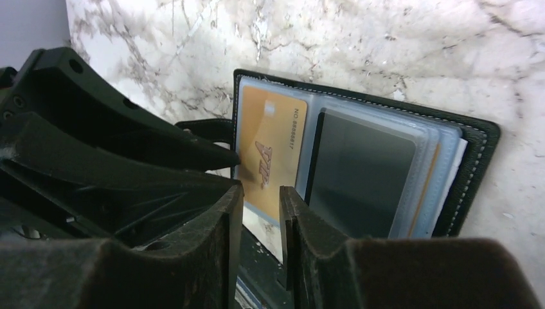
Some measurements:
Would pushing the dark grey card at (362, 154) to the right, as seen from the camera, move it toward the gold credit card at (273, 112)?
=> no
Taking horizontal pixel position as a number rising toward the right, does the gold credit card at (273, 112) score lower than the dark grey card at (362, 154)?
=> yes
